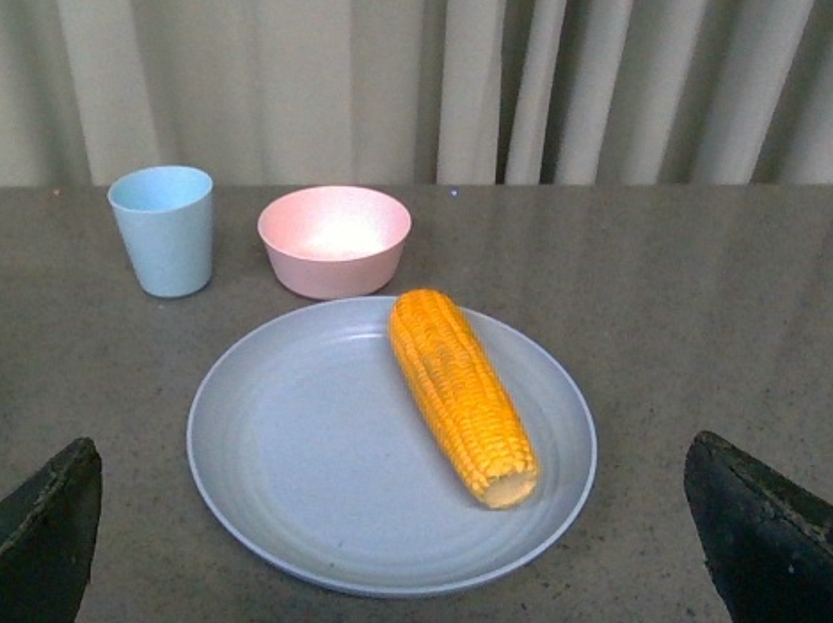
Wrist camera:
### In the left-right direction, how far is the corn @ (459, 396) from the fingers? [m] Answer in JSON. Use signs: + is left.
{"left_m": -0.060}

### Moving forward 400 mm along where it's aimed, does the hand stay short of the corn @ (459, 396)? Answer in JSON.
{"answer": false}

